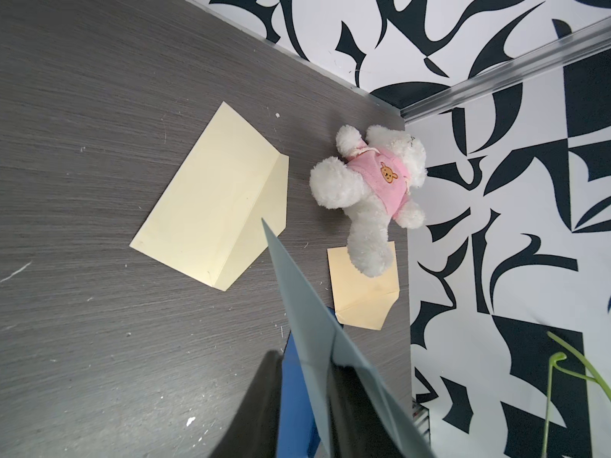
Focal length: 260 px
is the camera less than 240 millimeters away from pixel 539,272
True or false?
False
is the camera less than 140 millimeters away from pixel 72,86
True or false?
False
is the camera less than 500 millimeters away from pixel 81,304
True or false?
True
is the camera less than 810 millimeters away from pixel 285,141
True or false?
True
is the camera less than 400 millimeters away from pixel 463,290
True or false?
False
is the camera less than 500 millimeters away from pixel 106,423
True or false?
True
